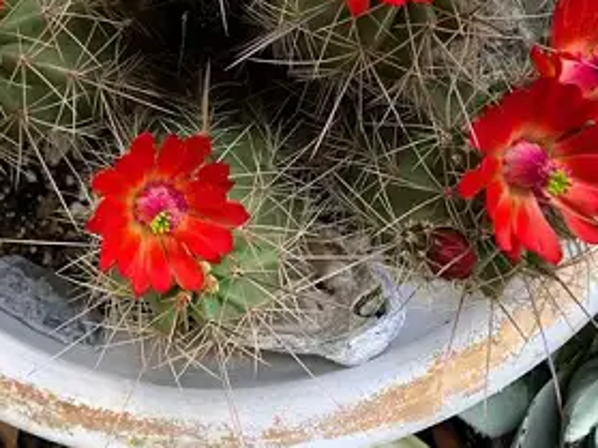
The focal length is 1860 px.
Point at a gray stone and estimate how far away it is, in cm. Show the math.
Pixel: (344, 314)
Opposite edges: (266, 350), (399, 284)
Apparent span = sqrt((399 - 266)^2 + (350 - 284)^2) = 148 px
Actual span ≈ 6.1 cm
Distance from the camera = focal length * actual span / apparent span = 1860 * 6.1 / 148 = 76.7 cm
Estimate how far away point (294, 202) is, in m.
0.727
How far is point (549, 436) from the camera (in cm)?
87.6
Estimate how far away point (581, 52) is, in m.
0.621
